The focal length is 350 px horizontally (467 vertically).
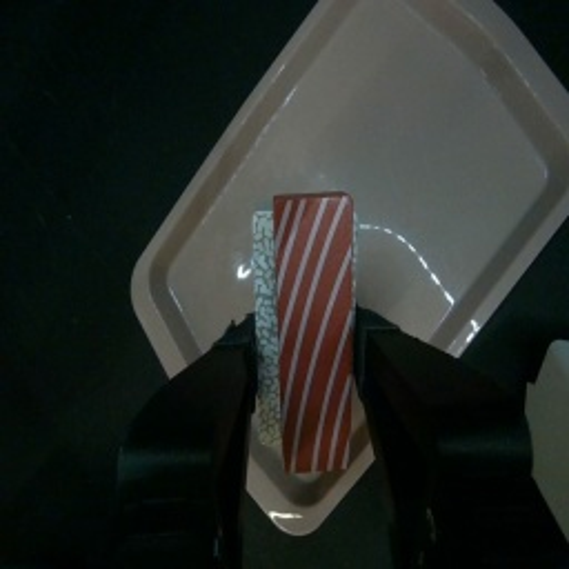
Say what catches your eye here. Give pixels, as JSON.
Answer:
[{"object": "pink tray", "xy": [443, 134]}, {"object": "salmon sushi", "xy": [310, 334]}]

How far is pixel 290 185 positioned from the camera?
18.0 centimetres
